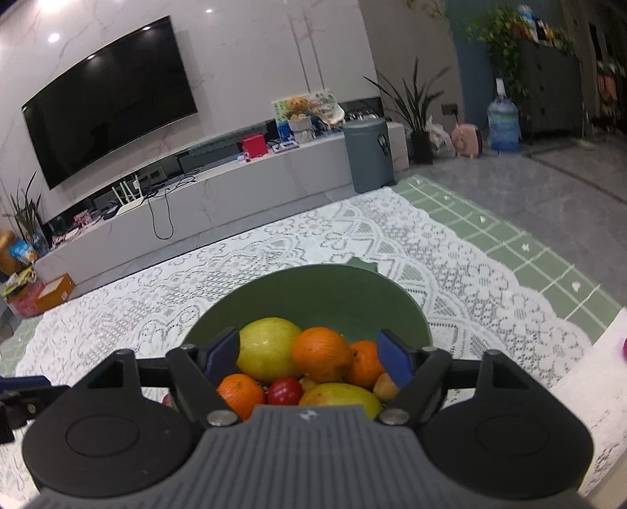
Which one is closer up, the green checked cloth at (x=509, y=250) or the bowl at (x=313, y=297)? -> The bowl.
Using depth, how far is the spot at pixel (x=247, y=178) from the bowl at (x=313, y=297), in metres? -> It comes to 1.494 m.
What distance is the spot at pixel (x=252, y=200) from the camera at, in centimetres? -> I'd say 170.6 cm.
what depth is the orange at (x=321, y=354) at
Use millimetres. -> 209 mm from the camera.
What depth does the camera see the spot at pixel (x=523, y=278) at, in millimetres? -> Close to 295 mm.
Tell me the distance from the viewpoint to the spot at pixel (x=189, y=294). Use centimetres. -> The camera is 44.2 cm from the spot at pixel (x=189, y=294).
